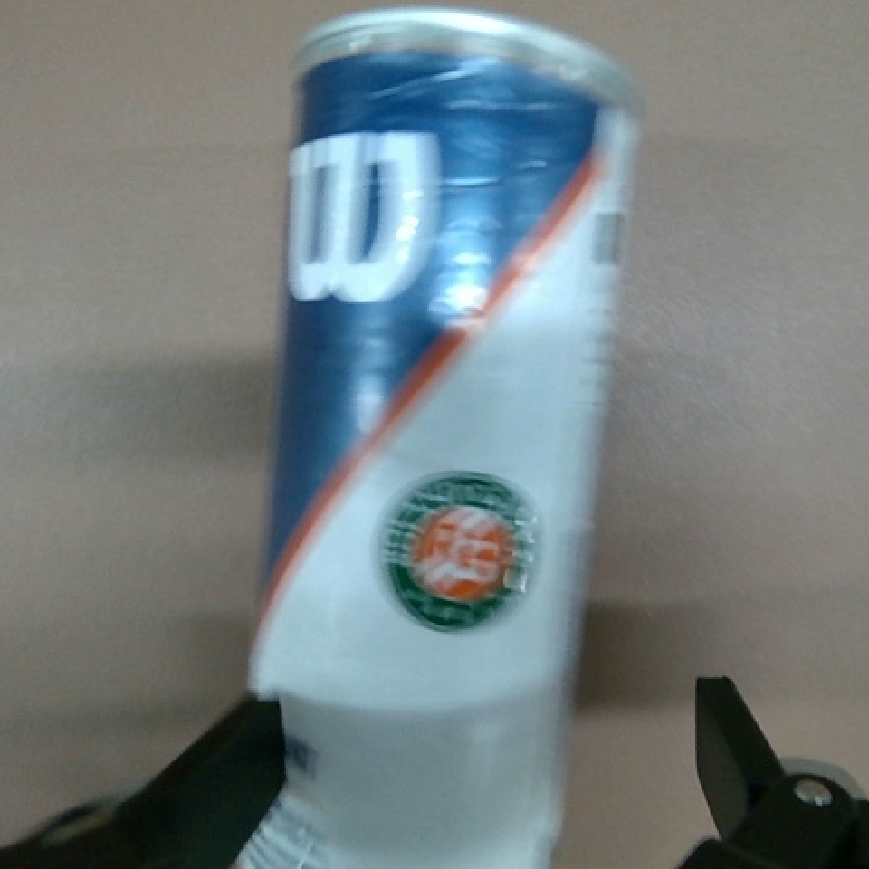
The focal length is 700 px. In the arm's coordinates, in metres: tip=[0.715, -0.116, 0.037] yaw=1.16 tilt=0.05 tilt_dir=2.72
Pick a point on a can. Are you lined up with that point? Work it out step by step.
Can: at (439, 491)
Going straight down, the gripper lands at: (490, 692)
Gap right in the image ≈ -0.007 m
Gap up in the image ≈ 0.053 m
Image right, in the arm's axes = (cos(yaw), sin(yaw)) = (cos(1.16), sin(1.16)) = (0.399, 0.917)
Image up, in the arm's axes = (-sin(yaw), cos(yaw)) = (-0.917, 0.399)
Move = gap right * image right + gap up * image up = -0.007 * (0.399, 0.917) + 0.053 * (-0.917, 0.399) = (-0.051, 0.015) m
New position = tip + move = (0.715, -0.116) + (-0.051, 0.015) = (0.664, -0.101) m
Length of the move = sqrt((-0.051)^2 + 0.015^2) = 0.053 m
Lined up (within 0.02 m)? 0.053 >= 0.02, so no
